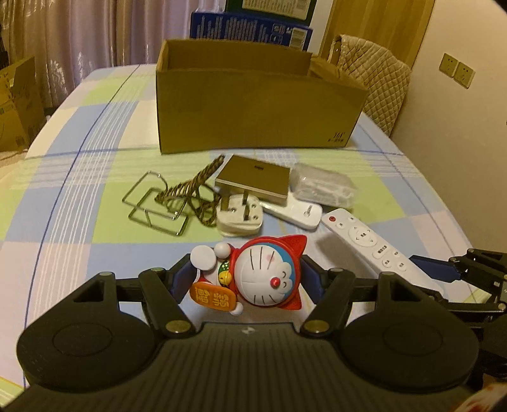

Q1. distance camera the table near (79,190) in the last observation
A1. 25.8 centimeters.

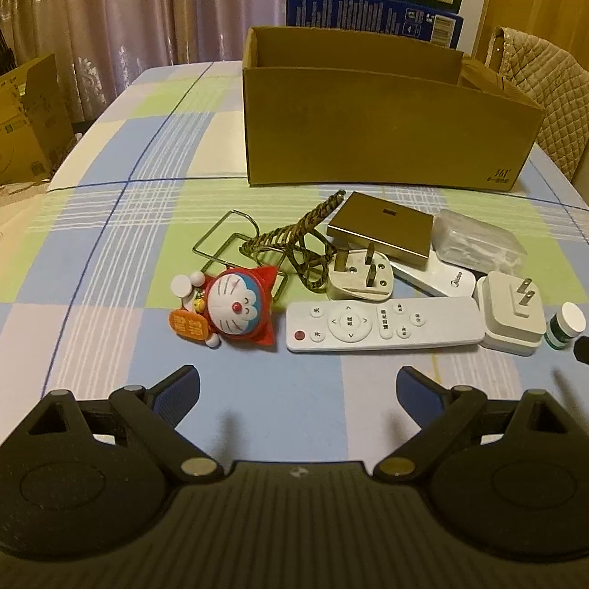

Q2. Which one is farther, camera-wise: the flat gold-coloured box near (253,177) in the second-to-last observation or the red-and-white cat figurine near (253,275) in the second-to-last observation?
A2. The flat gold-coloured box.

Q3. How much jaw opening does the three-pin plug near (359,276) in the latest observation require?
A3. 5.0 centimeters.

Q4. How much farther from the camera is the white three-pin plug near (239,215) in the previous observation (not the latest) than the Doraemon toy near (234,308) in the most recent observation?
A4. 5.1 centimeters.

